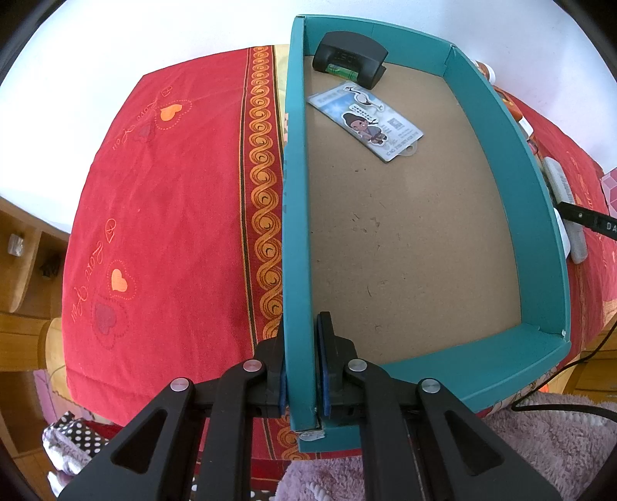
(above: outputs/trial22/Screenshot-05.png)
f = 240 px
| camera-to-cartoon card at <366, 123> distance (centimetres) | 16.1 |
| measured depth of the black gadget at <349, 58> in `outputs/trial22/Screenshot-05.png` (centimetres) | 15.7 |
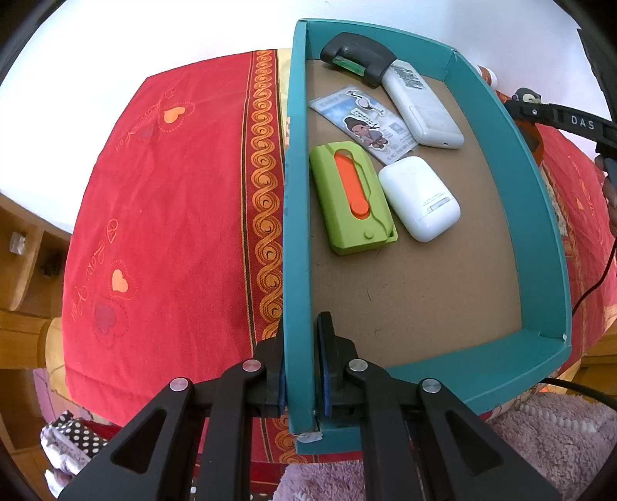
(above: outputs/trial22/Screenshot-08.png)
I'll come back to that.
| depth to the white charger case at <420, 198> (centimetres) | 12.7 |
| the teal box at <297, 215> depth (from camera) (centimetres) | 9.0 |
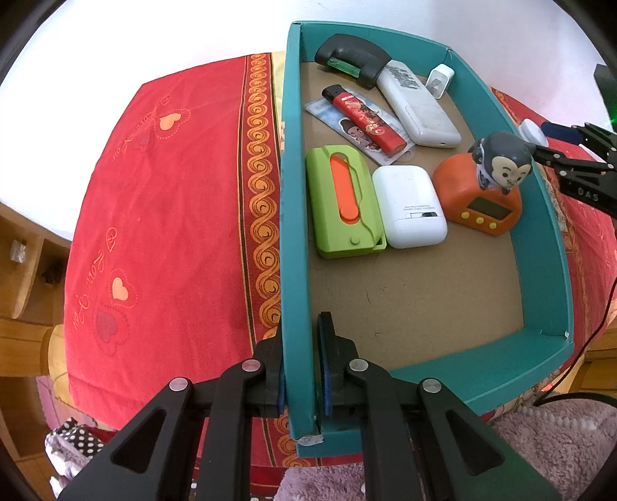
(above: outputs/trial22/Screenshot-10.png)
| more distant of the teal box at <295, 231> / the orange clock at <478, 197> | orange clock |
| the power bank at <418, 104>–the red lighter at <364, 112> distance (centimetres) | 5.6 |
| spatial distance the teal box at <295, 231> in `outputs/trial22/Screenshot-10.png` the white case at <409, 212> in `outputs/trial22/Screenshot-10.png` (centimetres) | 7.4 |
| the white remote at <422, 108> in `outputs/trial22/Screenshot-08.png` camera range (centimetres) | 15.3 |
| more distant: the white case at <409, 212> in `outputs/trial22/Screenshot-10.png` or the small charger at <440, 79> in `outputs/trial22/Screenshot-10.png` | small charger |
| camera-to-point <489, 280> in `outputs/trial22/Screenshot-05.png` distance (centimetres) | 13.8 |
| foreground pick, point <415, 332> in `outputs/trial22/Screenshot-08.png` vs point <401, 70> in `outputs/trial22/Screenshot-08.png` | point <415, 332> in `outputs/trial22/Screenshot-08.png` |
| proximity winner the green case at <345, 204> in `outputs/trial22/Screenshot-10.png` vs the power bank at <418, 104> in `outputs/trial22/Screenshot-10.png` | green case |
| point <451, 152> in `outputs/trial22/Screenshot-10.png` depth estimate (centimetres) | 16.3 |
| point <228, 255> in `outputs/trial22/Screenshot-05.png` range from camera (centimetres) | 13.7 |
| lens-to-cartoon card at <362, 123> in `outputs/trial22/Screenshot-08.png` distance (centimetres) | 16.3 |
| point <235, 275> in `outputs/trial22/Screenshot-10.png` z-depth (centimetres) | 13.6 |
